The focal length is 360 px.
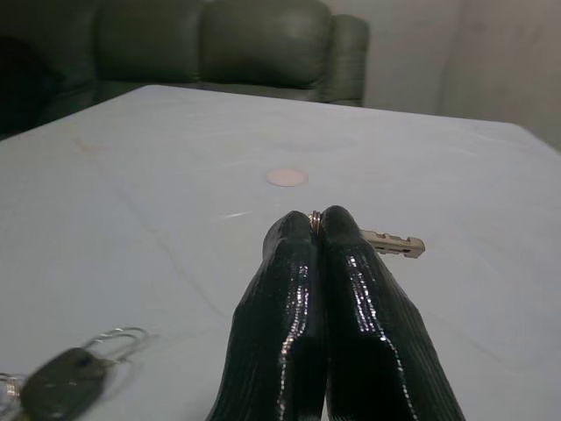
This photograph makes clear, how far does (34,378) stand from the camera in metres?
0.164

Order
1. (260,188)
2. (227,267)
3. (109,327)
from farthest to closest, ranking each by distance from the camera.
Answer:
(260,188)
(227,267)
(109,327)

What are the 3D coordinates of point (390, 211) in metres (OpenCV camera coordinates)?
(0.105, 0.007, 0.340)

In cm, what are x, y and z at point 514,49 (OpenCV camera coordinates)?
(60.0, -39.8, 91.6)

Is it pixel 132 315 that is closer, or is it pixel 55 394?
pixel 55 394

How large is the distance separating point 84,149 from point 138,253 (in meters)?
0.242

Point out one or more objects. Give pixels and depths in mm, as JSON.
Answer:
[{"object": "single key", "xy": [392, 243], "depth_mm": 114}]

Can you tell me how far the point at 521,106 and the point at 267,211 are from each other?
828 mm

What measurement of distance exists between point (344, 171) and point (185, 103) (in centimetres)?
52.0

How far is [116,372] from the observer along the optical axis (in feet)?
0.583

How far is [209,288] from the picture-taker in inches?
9.22

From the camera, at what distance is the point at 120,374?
176mm

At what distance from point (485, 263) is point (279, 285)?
0.266 meters

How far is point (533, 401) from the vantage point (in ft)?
0.577

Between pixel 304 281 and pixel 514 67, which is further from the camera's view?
pixel 514 67

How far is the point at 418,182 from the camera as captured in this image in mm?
403

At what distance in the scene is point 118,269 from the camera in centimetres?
24.6

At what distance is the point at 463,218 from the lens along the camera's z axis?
33.8cm
